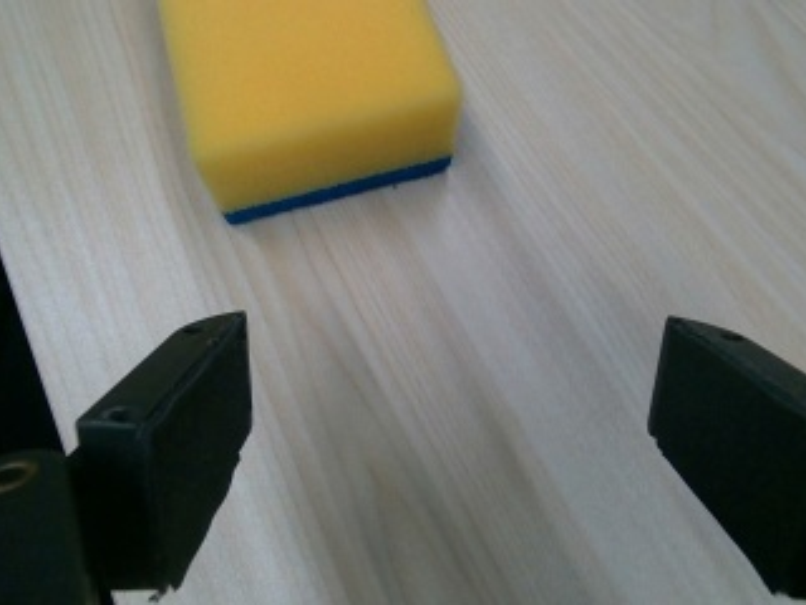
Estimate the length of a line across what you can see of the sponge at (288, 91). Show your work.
Actual size ≈ 6.8 cm
Edge pixels: (184, 115), (447, 56)
Apparent size = √((447 − 184)² + (115 − 56)²) = 270 px
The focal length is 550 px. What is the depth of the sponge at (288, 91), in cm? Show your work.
Distance = focal length × actual size ÷ apparent size = 550 × 6.8 ÷ 270 = 13.9 cm
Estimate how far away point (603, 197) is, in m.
0.168
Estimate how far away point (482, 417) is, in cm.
14.7
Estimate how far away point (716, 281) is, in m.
0.161
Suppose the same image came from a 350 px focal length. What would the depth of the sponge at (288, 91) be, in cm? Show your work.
Distance = focal length × actual size ÷ apparent size = 350 × 6.8 ÷ 270 = 8.8 cm
